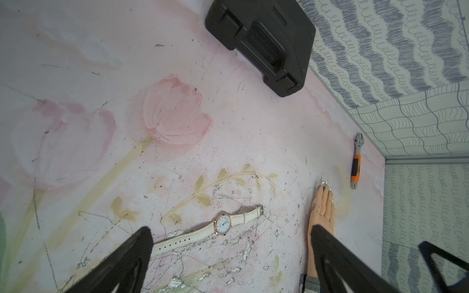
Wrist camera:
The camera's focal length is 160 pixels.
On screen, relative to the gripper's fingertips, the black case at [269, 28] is higher.
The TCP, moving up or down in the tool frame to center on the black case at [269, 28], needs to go 0.13 m up.
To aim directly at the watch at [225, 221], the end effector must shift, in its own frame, down.
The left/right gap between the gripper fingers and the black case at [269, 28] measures 0.07 m right.
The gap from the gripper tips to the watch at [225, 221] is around 0.20 m.
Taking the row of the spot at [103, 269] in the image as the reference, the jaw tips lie above it.
